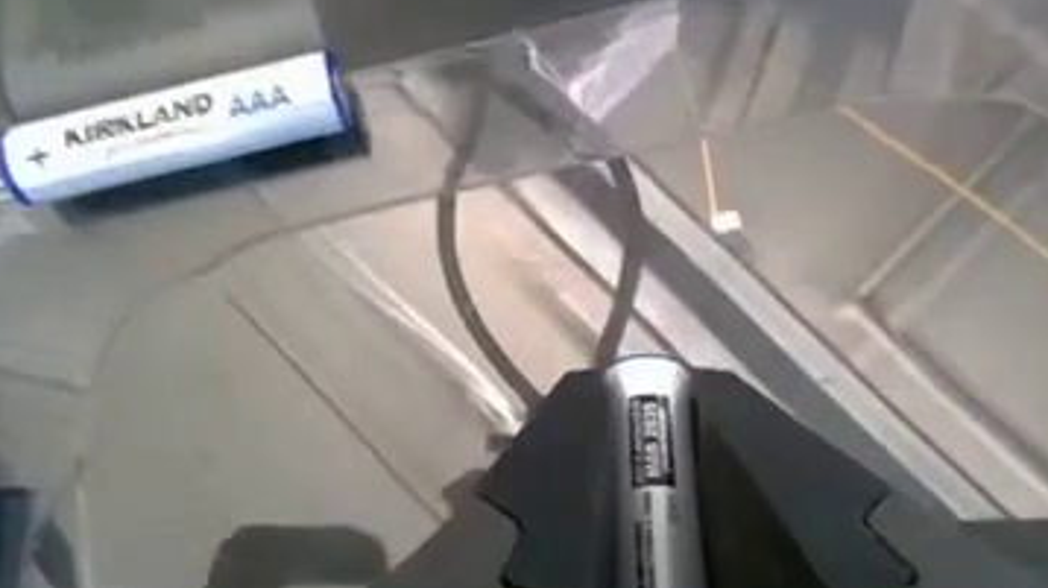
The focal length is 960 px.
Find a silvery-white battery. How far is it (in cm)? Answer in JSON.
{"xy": [256, 109], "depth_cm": 12.8}
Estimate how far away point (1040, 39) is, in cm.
13.2
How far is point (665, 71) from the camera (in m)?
0.133
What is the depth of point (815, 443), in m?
0.084
